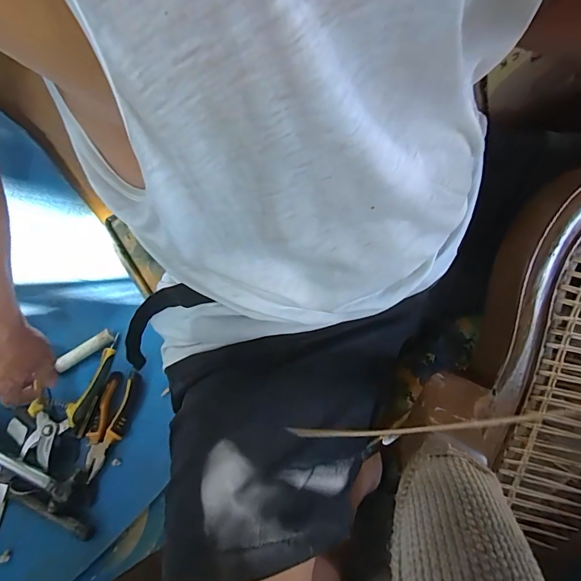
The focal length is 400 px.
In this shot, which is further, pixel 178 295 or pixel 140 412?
pixel 140 412

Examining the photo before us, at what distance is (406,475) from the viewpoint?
0.796 feet

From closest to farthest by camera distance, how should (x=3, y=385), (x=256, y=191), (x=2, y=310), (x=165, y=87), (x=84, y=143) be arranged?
(x=165, y=87) < (x=256, y=191) < (x=84, y=143) < (x=2, y=310) < (x=3, y=385)

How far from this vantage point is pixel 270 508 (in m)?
0.33

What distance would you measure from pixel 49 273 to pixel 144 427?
30.8 centimetres

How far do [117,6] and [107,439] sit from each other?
0.60 m

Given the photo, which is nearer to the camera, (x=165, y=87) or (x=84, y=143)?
(x=165, y=87)

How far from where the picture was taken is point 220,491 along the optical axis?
1.068ft

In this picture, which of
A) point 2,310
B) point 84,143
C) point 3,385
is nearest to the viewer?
point 84,143

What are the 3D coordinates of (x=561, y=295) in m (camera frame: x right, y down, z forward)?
(0.258, 0.005, 0.379)

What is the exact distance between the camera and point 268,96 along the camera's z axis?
0.540 ft

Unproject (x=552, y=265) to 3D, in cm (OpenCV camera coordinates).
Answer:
(24.2, -2.3, 36.9)

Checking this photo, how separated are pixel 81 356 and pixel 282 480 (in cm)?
45.8

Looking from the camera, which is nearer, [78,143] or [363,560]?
[78,143]

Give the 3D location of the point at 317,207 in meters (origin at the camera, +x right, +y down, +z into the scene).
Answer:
(0.015, -0.048, 0.230)

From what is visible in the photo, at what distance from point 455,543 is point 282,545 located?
0.20 metres

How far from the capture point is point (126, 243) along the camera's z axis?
1.755 feet

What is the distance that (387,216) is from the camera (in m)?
0.25

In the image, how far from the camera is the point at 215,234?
0.813 feet

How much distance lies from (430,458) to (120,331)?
0.58 m

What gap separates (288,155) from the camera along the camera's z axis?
0.19m

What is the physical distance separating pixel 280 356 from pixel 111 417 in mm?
377

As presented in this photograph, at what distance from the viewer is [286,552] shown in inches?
12.86
